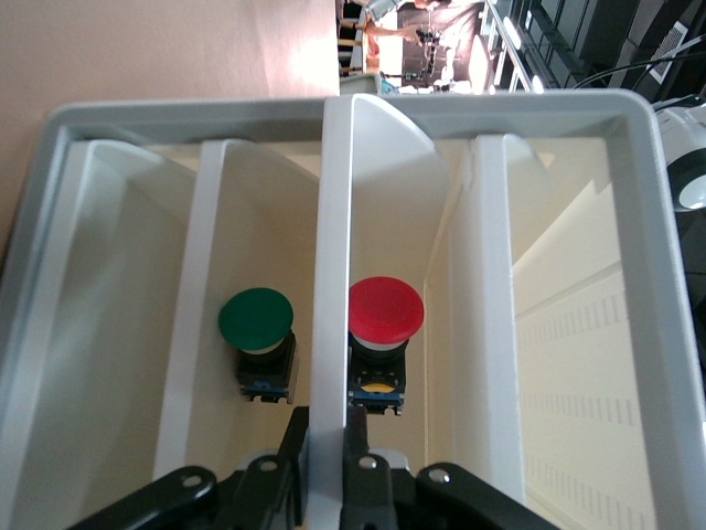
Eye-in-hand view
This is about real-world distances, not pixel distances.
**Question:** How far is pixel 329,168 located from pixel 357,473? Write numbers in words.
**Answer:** One hundred eight millimetres

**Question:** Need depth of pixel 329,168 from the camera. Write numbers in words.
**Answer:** One hundred sixty-six millimetres

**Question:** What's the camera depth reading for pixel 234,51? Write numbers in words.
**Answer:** Four hundred fifty-six millimetres

